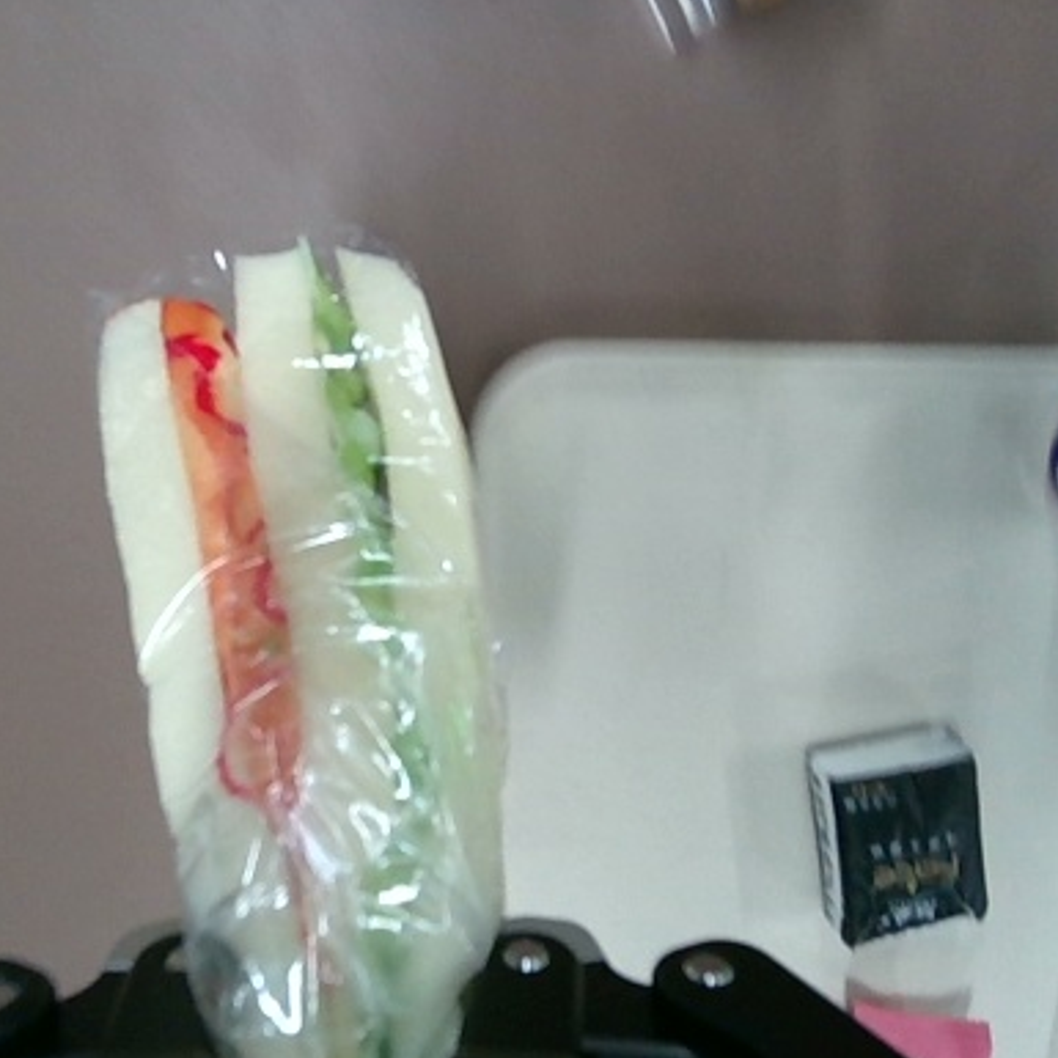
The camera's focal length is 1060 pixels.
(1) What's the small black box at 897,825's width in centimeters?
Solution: That'd be about 5 cm.
